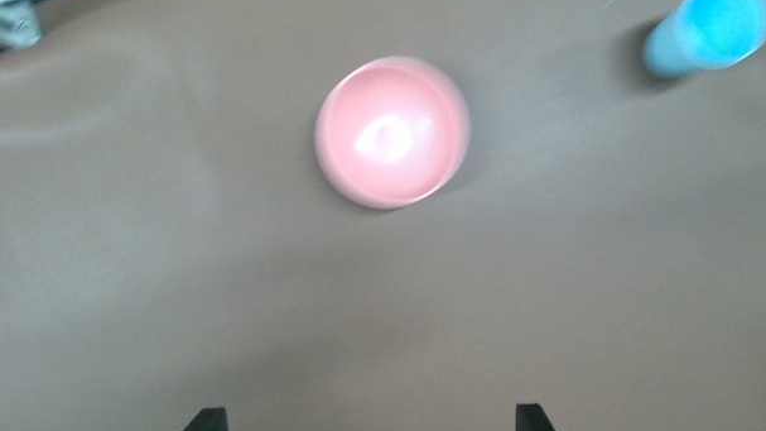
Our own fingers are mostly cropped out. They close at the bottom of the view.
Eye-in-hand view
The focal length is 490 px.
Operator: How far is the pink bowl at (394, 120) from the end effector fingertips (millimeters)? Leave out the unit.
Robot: 372
